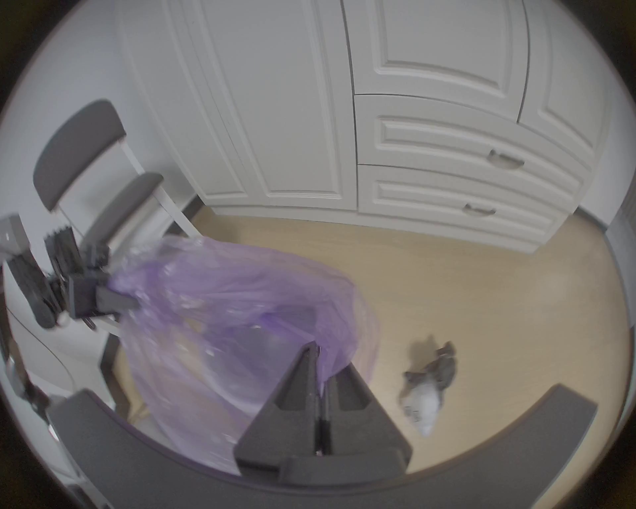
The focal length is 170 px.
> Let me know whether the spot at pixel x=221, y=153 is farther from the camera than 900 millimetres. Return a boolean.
False
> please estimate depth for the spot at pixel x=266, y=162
52.0 centimetres
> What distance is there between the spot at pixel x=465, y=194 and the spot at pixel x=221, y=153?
81.0 centimetres
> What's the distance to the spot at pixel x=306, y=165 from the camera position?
49.5 centimetres
